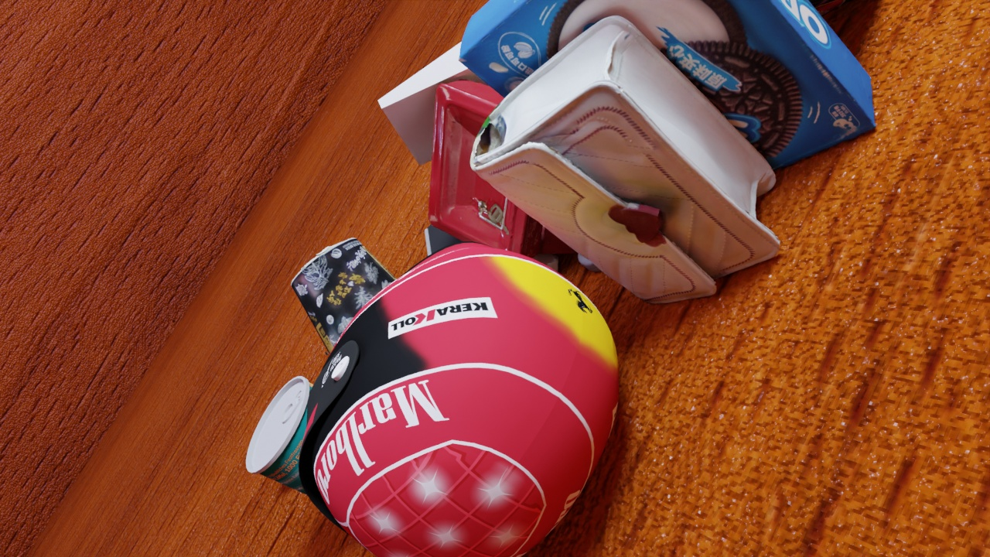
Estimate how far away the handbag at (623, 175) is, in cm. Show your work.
Edge pixels: (552, 56), (759, 263)
Physical size ≈ 21.2 cm
Apparent size = √((759 - 552)² + (263 - 56)²) = 293 px
Focal length ≈ 710 px
Distance from the camera = focal length · physical size / apparent size = 710 · 21.2 / 293 = 51.4 cm
